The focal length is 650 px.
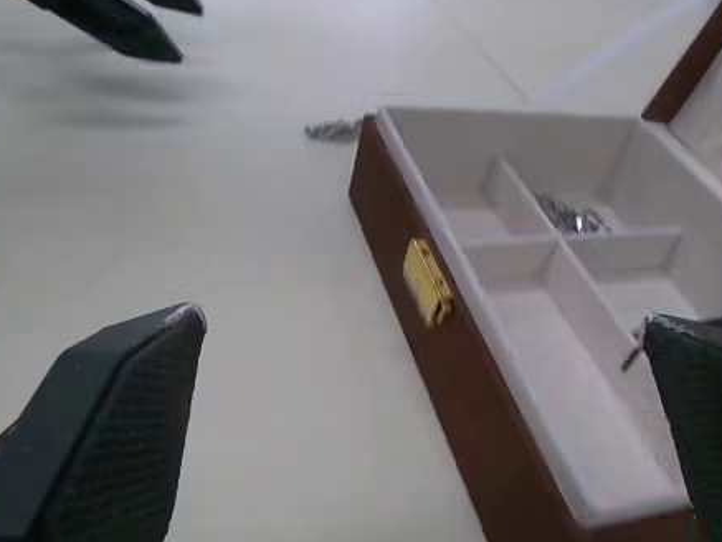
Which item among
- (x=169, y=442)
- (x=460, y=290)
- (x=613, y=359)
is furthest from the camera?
(x=613, y=359)

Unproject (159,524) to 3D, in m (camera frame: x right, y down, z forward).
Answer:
(-0.026, 0.032, 0.082)

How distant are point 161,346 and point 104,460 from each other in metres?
0.020

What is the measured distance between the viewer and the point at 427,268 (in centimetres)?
25.6

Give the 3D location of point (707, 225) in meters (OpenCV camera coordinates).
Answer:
(0.179, -0.023, 0.327)

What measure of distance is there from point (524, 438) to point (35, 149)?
28.3 cm

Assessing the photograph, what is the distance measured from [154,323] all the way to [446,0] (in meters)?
0.620

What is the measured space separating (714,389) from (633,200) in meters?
0.316

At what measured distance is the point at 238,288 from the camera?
0.962 feet

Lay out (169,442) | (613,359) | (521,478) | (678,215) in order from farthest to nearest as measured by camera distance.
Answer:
1. (678,215)
2. (613,359)
3. (521,478)
4. (169,442)

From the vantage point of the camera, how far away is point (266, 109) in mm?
410

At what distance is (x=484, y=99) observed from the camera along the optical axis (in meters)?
0.486

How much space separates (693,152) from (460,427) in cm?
22.7

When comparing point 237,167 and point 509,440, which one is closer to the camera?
point 509,440

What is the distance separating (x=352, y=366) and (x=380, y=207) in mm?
81

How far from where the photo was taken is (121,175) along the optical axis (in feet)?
1.101

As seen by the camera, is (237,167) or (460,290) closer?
(460,290)

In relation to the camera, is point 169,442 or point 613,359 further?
point 613,359

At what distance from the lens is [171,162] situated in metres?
0.351

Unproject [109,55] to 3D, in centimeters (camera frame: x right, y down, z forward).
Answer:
(-16.2, -13.9, 41.9)

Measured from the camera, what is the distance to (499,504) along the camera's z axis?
0.716 feet

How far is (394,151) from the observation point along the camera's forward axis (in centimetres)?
29.8

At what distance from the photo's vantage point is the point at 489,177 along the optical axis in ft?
1.189
